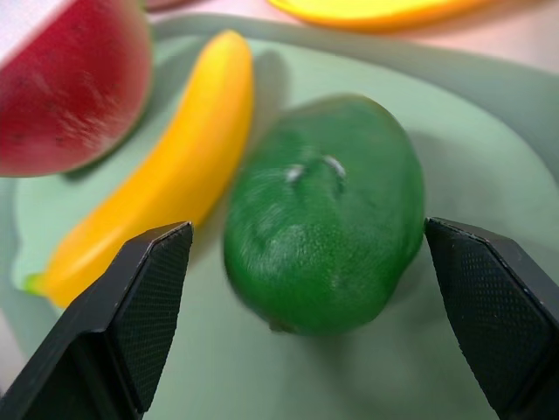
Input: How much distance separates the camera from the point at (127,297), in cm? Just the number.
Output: 6.3
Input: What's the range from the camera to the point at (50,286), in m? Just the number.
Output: 0.133
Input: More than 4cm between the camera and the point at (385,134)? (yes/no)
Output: yes
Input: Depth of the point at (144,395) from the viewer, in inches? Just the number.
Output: 2.6
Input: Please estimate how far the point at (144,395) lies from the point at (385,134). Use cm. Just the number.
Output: 8.4
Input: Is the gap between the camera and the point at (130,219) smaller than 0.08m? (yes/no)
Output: no
